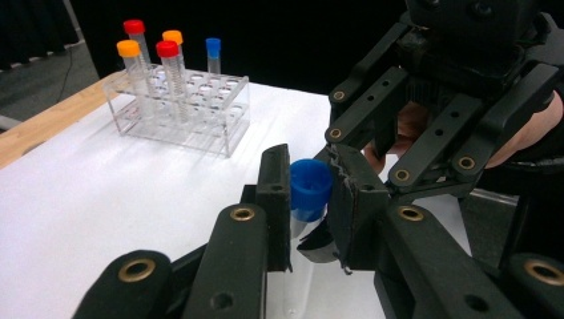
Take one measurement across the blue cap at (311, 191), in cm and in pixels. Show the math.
Real size ~ 2.0 cm
Endpoints: (311, 160), (311, 219)
Size in the image = 219 - 160 = 59 px
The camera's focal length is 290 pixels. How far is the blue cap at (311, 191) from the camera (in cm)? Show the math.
Distance from the camera = focal length * real size / size in the image = 290 * 2.0 / 59 = 9.8 cm
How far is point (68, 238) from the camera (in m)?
0.260
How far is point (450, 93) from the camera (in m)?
0.129
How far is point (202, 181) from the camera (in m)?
0.323
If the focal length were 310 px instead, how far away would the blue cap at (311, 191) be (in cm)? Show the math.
Distance from the camera = focal length * real size / size in the image = 310 * 2.0 / 59 = 10.5 cm
